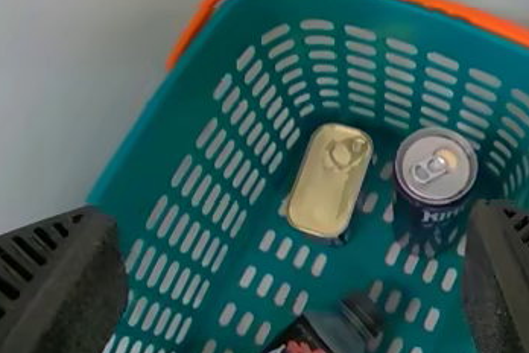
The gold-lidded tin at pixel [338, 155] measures 0.054 m across.
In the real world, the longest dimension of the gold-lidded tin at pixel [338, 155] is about 0.102 m.
